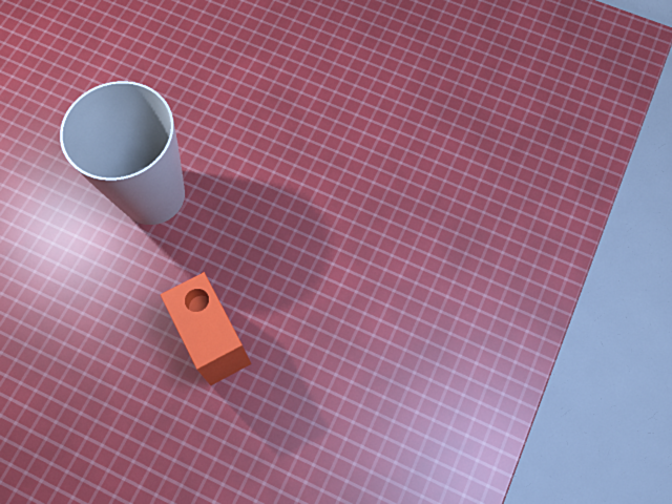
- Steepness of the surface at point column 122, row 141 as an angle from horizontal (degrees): 83°
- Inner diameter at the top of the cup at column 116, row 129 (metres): 0.10 m
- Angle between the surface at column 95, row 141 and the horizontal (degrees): 83°
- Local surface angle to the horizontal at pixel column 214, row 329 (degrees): 0°
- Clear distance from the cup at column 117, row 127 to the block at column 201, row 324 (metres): 0.09 m
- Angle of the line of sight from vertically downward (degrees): 21°
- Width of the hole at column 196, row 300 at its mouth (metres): 0.02 m
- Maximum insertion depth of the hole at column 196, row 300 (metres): 0.02 m
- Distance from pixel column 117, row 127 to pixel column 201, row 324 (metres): 0.22 m
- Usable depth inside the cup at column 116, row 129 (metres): 0.13 m
